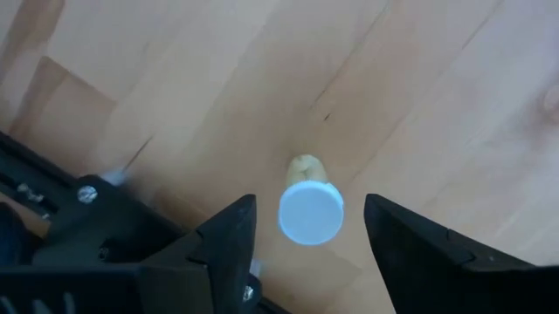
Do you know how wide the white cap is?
1.0 inches
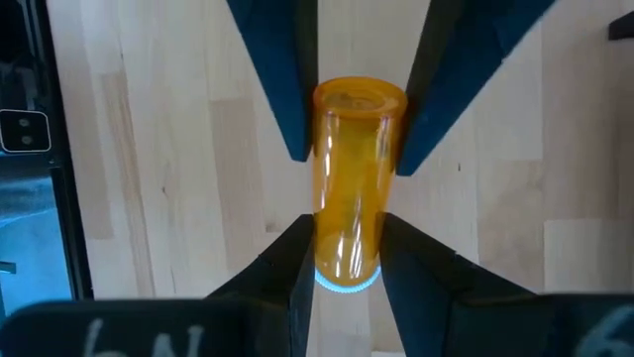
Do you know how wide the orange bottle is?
0.8 inches
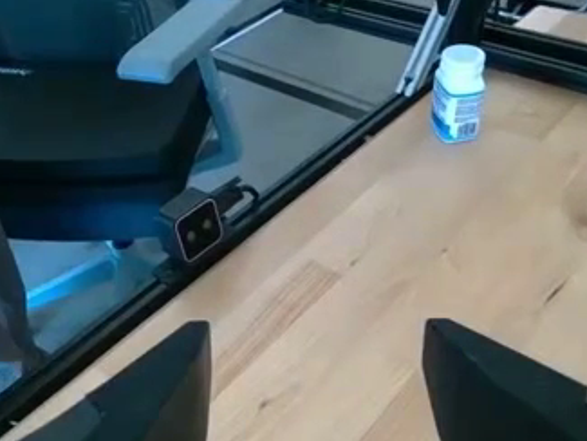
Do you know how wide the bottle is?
1.8 inches
